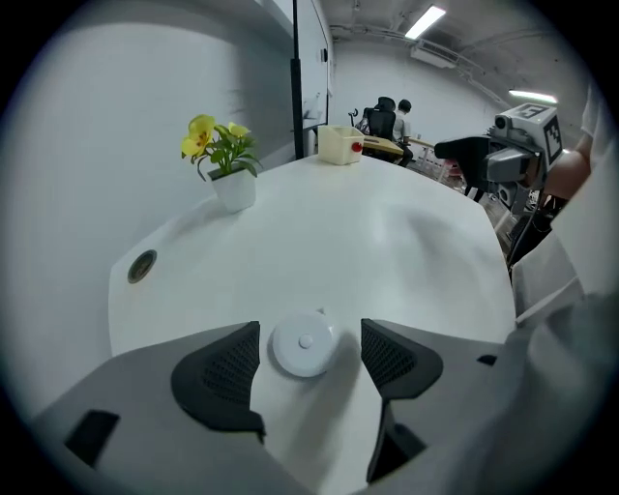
Prompt: Tell me the distance from the viewpoint to point 262,338. [cm] Round it. Number only.
Response: 11

Prompt: How far is point 270,373 from where the picture was taken? [cm] Round it. Number only.
Response: 9

Prompt: Guess how far point 283,326 is from the lens. [cm] Round it. Number only.
Response: 9

Prompt: Estimate, in the real 3D scene, the distance from point 340,334 to the small round white tape measure at 304,345. [cm] Round it. Number only.
Response: 4

Prompt: What's the straight distance from point 283,326 over to point 270,373? [cm] Round it. Number only.
Response: 5

